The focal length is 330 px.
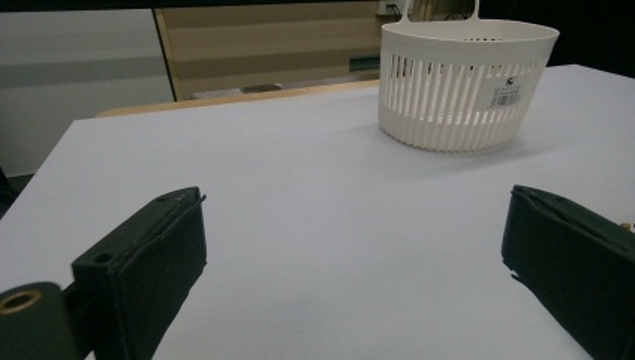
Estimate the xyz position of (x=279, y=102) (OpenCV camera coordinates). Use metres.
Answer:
(-0.051, -0.102, 0.427)

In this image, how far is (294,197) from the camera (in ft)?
0.826

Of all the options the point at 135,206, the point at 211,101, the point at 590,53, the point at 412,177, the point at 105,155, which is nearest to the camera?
the point at 135,206

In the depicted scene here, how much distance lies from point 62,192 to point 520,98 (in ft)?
1.293

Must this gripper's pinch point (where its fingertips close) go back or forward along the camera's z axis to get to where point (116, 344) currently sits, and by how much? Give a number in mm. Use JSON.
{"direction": "back", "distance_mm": 55}

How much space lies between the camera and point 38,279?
0.605ft

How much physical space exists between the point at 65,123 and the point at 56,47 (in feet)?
0.939

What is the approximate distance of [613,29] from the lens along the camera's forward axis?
3.876ft

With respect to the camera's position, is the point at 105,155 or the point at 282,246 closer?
the point at 282,246

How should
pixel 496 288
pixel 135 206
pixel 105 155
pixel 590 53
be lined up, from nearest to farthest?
1. pixel 496 288
2. pixel 135 206
3. pixel 105 155
4. pixel 590 53

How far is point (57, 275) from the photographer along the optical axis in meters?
0.186

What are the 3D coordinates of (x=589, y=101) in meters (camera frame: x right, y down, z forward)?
(0.363, -0.106, 0.432)

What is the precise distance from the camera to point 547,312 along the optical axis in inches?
6.53

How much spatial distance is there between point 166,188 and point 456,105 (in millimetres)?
251

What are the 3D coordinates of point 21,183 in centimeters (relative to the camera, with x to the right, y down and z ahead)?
(-121.0, 1.4, 131.5)

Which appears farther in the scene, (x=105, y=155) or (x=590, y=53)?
(x=590, y=53)

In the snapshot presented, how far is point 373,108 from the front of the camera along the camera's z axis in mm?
409

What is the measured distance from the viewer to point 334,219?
0.229 meters

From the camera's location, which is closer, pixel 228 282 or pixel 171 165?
pixel 228 282

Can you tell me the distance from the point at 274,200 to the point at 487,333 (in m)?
0.159

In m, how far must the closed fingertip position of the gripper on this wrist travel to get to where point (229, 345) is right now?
0.095

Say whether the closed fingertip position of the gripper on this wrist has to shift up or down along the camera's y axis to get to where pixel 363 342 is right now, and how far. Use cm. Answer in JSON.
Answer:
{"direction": "down", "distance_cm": 6.9}

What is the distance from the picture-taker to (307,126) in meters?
0.362

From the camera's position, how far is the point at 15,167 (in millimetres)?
1278

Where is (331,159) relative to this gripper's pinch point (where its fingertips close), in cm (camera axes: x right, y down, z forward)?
(0.3, -2.6, 18.6)

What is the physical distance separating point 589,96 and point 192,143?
52.3 cm

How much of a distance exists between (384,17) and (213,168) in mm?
1461
